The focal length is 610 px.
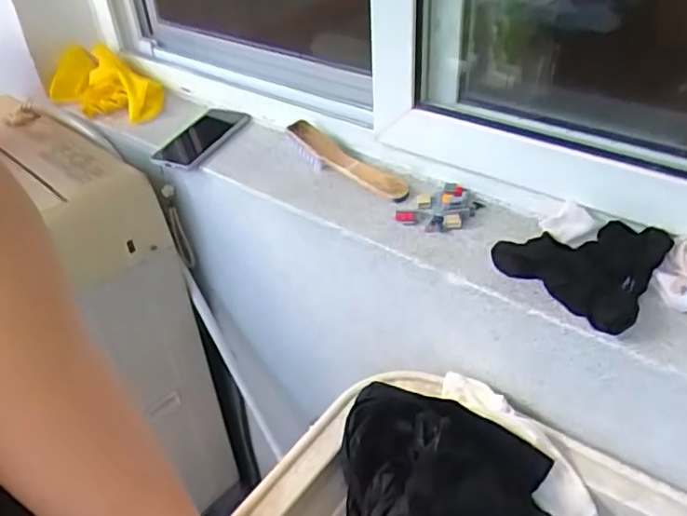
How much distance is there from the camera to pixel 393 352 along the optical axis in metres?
0.797

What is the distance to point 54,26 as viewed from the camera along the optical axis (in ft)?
3.449

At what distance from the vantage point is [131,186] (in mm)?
918

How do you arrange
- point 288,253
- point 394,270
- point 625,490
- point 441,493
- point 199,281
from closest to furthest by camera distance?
1. point 441,493
2. point 625,490
3. point 394,270
4. point 288,253
5. point 199,281

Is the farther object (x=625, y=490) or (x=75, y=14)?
(x=75, y=14)

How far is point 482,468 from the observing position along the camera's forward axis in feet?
1.925

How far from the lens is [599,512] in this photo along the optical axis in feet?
1.983

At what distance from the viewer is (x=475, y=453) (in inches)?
23.14

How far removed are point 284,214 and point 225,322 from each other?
0.323 metres

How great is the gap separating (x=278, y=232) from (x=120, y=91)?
39.8 cm

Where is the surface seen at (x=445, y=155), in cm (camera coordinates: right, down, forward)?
(12.4, -12.5, 74.7)

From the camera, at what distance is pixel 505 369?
68.8 cm

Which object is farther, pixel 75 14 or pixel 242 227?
pixel 75 14

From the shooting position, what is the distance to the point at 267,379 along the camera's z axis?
1.049m

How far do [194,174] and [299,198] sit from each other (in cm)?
20.5

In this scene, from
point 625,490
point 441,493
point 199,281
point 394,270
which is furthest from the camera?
point 199,281

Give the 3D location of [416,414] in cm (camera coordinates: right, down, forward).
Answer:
(7.2, 15.4, 60.5)

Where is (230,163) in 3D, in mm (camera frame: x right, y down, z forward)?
(-162, -135, 878)

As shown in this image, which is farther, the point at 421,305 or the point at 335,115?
the point at 335,115

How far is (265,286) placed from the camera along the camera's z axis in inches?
36.34

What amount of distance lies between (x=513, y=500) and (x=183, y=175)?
2.050 feet

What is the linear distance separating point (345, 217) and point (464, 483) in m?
0.348

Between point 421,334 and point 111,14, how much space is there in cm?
79.8
